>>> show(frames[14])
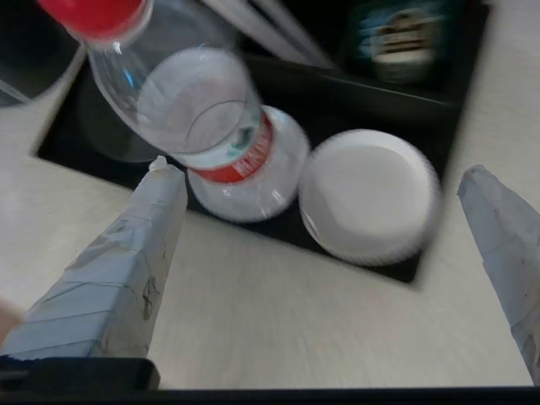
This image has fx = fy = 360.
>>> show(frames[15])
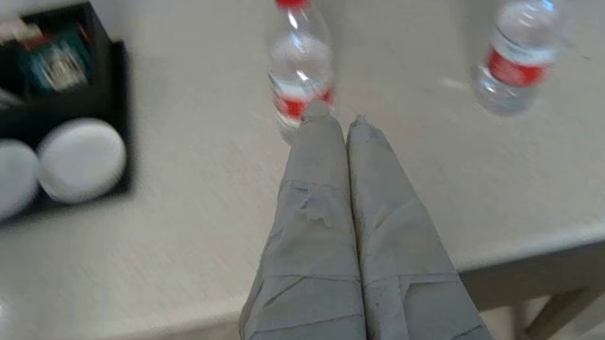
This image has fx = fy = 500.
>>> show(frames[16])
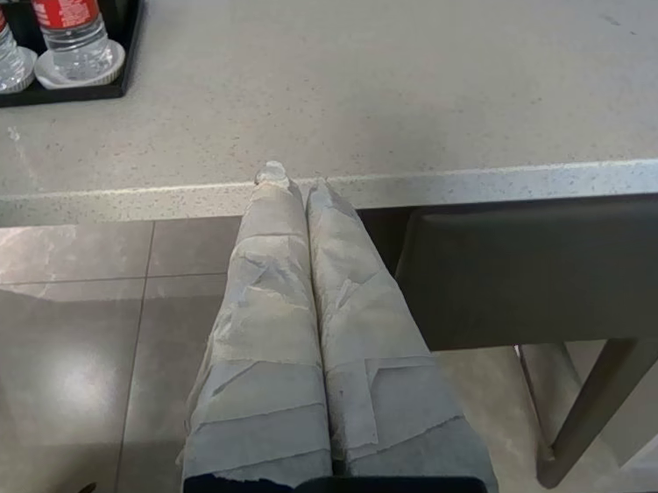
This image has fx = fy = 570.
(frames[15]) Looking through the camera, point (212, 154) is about 54 cm away.
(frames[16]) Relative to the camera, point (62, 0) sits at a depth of 51 cm.
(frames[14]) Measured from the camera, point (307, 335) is 24 cm away.
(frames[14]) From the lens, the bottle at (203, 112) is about 17 cm away.
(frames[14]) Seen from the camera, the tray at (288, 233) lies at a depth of 26 cm.
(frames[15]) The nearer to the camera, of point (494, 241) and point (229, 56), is point (494, 241).
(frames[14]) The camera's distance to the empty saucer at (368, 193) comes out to 24 cm.
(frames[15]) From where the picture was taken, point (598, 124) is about 55 cm away.
